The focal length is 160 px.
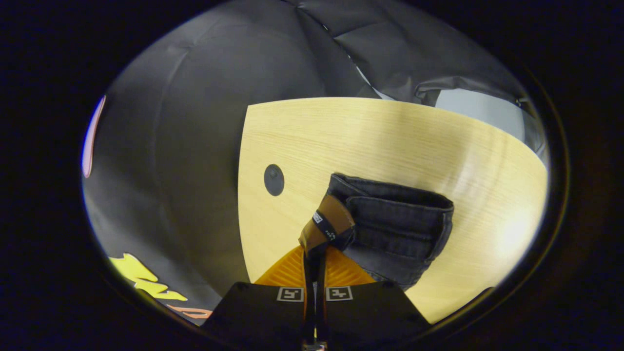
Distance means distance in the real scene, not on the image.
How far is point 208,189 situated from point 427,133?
47.3 centimetres

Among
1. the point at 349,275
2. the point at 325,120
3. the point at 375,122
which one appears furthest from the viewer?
the point at 325,120

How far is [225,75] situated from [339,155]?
0.363 metres

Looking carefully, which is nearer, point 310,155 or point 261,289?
point 261,289

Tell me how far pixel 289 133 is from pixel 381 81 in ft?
2.415

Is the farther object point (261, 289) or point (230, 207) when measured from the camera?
point (230, 207)

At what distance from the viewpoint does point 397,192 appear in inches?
5.39

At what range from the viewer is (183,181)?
0.296 meters

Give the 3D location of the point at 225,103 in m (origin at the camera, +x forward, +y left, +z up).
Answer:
(0.303, 0.219, 0.214)

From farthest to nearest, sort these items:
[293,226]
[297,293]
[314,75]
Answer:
[314,75] → [293,226] → [297,293]

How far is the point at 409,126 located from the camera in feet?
0.415

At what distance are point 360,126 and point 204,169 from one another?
377 millimetres

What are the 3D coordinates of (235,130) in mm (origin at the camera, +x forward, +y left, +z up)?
(359, 204, 146)

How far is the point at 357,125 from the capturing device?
167 millimetres

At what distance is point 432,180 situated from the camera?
0.384ft

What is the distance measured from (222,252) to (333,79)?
33.33 inches

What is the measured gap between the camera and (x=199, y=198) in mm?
343

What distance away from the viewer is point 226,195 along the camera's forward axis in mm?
409

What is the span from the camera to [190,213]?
0.330m

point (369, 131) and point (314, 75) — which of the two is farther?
point (314, 75)

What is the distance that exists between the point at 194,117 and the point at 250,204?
0.947 ft

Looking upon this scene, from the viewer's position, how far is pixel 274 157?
283 millimetres

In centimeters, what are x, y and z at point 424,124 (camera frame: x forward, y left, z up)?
(11.5, -10.7, 6.0)
